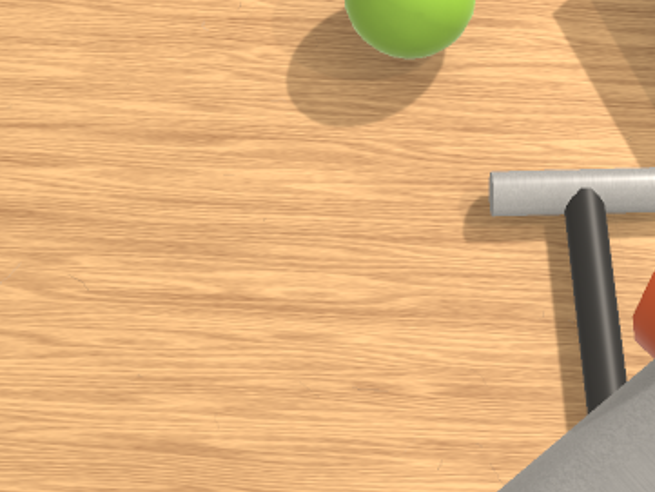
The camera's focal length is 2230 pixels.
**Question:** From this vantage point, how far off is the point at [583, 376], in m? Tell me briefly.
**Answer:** Estimated at 1.27 meters.

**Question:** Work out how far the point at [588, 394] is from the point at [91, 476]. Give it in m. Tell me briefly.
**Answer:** roughly 0.28 meters

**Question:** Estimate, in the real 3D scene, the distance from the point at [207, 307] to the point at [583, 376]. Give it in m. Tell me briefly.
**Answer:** Just about 0.22 meters.

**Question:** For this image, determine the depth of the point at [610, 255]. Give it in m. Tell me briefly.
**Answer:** That's 1.30 meters.

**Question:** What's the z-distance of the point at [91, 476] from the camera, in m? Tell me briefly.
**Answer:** About 1.25 meters from the camera.

